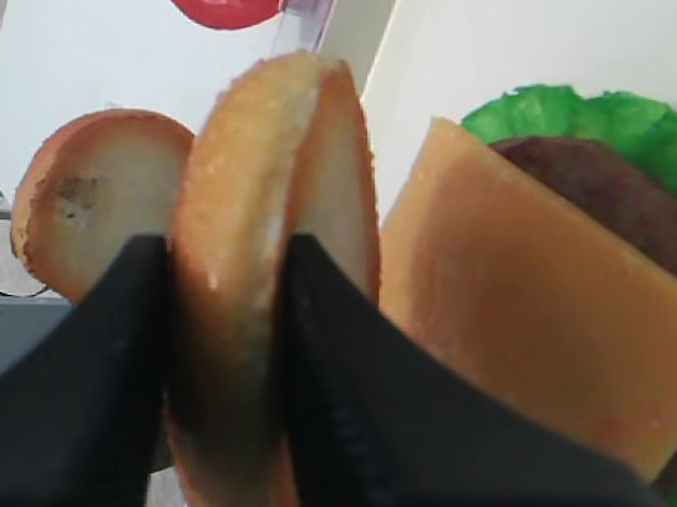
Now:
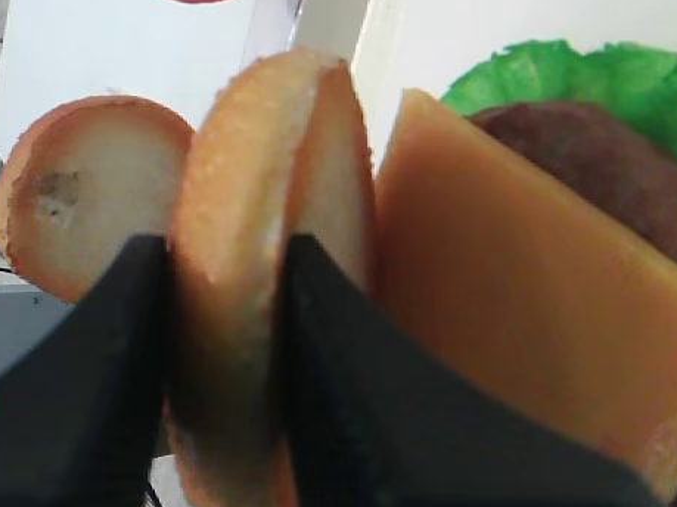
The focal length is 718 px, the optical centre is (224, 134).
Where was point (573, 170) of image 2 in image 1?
[581, 194]
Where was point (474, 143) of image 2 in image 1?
[494, 168]
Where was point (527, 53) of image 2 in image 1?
[534, 95]
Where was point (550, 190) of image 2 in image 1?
[563, 210]
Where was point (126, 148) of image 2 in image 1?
[142, 159]
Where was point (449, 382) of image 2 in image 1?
on the gripper
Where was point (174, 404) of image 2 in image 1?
on the gripper
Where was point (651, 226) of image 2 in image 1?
[648, 243]
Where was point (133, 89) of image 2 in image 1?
[135, 105]
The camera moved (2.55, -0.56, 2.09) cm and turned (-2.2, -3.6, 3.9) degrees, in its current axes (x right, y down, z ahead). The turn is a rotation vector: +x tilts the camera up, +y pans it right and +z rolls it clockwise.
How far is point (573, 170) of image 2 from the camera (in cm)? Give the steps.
In image 1: (581, 194)
Lens distortion: small
With the camera's turn undone = (581, 194) rotated by (2.2, 3.6, -3.9) degrees = (641, 141)
Disparity in x = 641 - 573 = 68 px
Pixels from centre = 641 - 224 = 417 px
Depth = (focal length * move right - pixels from centre * move ahead) / disparity = (718 * 2.55 - 417 * 2.09) / 68 = (1830.9 - 871.53) / 68 = 959.37 / 68 = 14.1 cm
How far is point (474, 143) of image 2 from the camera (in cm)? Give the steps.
In image 1: (494, 168)
Lens distortion: small
With the camera's turn undone = (494, 168) rotated by (2.2, 3.6, -3.9) degrees = (547, 120)
Disparity in x = 547 - 474 = 73 px
Pixels from centre = 547 - 224 = 323 px
Depth = (focal length * move right - pixels from centre * move ahead) / disparity = (718 * 2.55 - 323 * 2.09) / 73 = (1830.9 - 675.07) / 73 = 1155.83 / 73 = 15.8 cm
